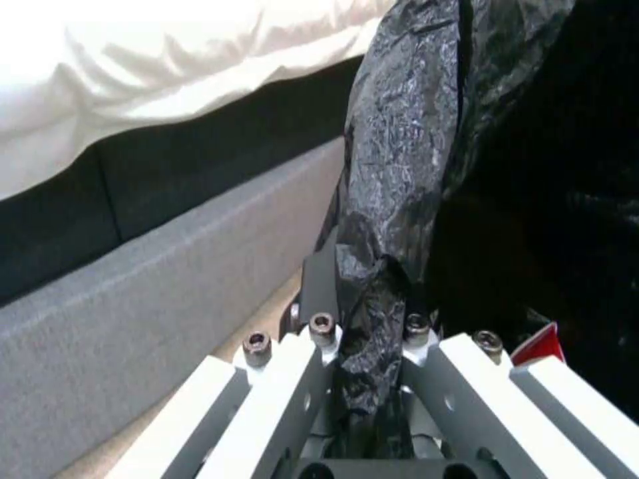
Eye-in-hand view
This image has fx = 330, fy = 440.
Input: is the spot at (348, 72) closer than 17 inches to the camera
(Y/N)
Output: N
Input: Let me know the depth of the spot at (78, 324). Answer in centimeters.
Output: 35.8
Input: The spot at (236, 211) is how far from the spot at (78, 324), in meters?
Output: 0.218
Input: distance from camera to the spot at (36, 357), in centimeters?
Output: 33.7
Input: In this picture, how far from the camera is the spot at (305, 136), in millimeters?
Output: 590
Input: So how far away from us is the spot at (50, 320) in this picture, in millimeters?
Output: 338
